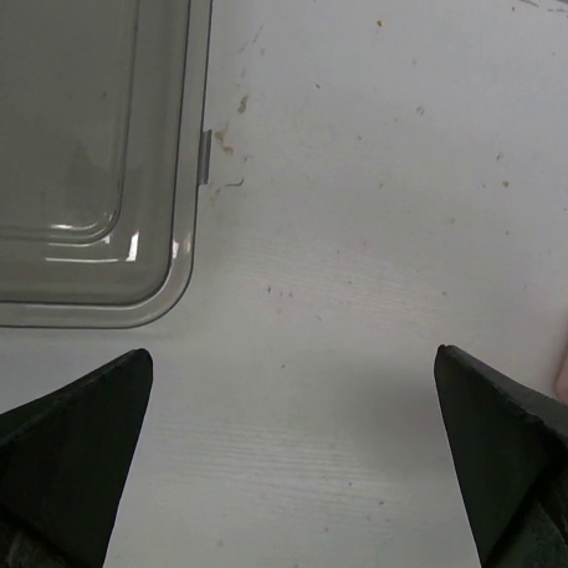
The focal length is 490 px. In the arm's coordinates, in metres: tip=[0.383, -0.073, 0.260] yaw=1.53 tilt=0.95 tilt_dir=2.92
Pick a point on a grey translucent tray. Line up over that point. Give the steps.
Grey translucent tray: at (40, 133)
Spot straight below the gripper: (233, 329)
Offset right in the picture ~ -0.145 m
Offset up in the picture ~ 0.146 m
Picture right, in the arm's axes = (cos(yaw), sin(yaw)) = (cos(1.53), sin(1.53)) = (0.041, 0.999)
Picture up, in the arm's axes = (-sin(yaw), cos(yaw)) = (-0.999, 0.041)
Move = offset right * picture right + offset up * picture up = -0.145 * (0.041, 0.999) + 0.146 * (-0.999, 0.041) = (-0.152, -0.139) m
Goal = tip + move = (0.383, -0.073) + (-0.152, -0.139) = (0.231, -0.212) m
Distance to move = sqrt((-0.152)**2 + (-0.139)**2) = 0.206 m
Already lined up (within 0.02 m)? 0.206 >= 0.02, so no
